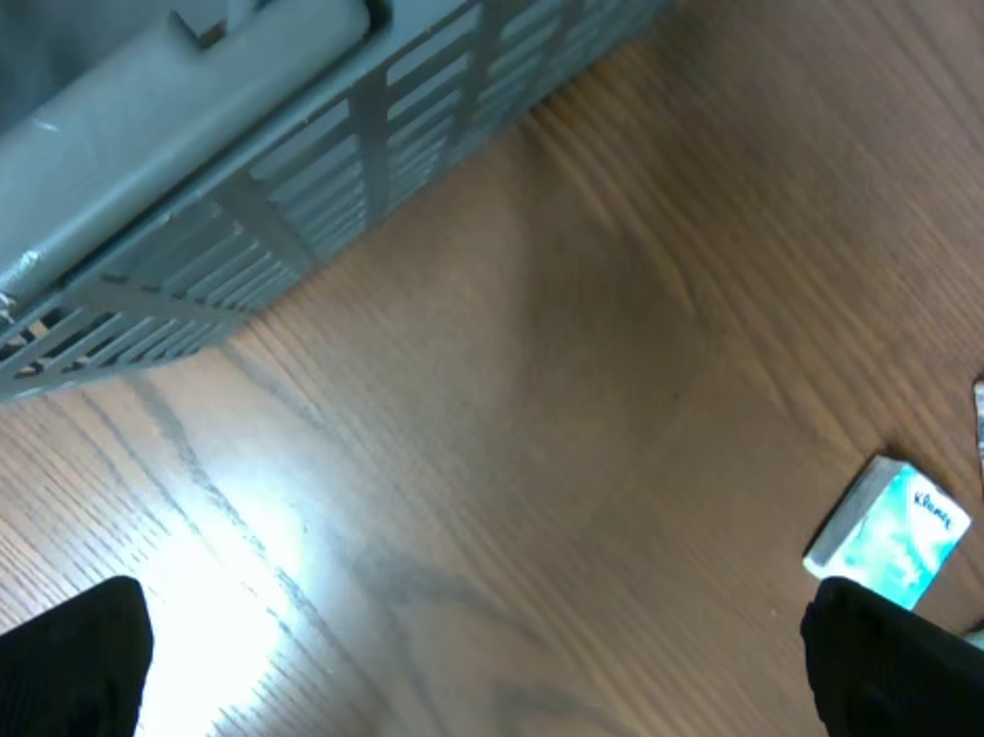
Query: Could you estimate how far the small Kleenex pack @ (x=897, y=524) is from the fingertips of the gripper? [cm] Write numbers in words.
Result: thirty-four centimetres
